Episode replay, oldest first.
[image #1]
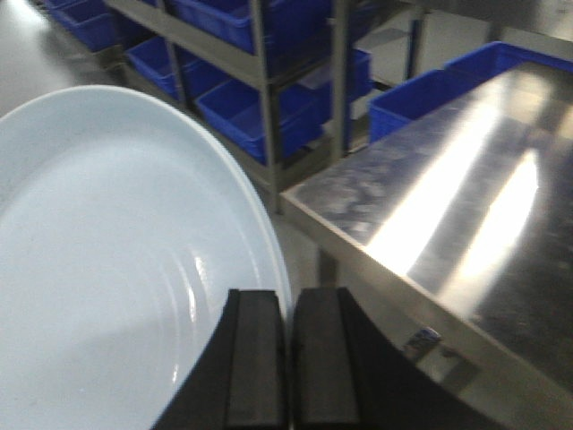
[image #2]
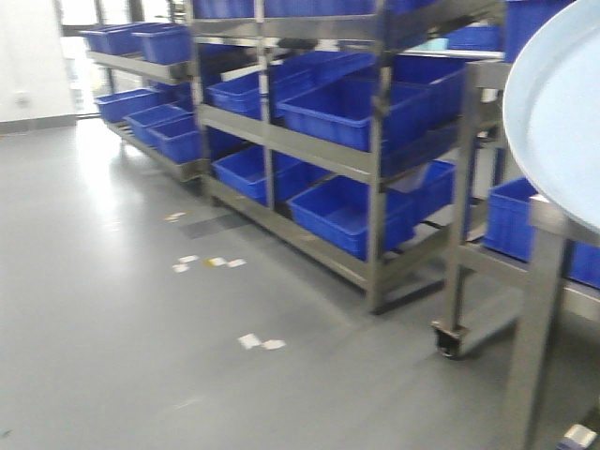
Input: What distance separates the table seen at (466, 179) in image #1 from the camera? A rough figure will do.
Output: 0.51 m
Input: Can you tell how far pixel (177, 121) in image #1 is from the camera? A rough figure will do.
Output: 0.15 m
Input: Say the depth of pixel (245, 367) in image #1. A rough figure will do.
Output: 0.08 m
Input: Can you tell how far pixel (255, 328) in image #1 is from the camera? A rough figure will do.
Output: 0.09 m
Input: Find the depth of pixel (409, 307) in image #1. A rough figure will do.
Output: 0.40 m
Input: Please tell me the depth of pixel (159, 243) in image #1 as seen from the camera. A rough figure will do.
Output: 0.17 m
